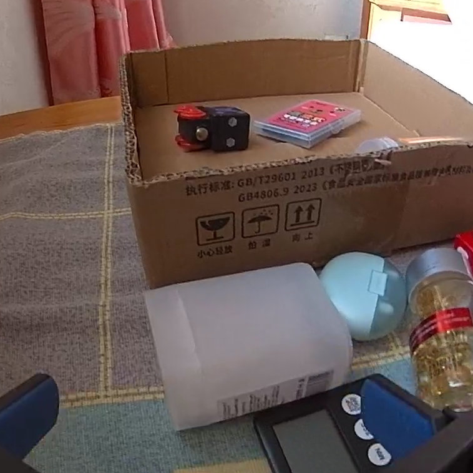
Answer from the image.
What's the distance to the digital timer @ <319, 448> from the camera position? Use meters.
~0.187 m
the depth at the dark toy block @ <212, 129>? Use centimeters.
~33.1 cm
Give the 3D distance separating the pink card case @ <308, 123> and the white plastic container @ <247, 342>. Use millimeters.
~236 mm
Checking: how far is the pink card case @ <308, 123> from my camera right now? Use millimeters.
~361 mm
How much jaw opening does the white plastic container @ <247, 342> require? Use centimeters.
~8.1 cm
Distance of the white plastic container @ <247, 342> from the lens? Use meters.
~0.190 m
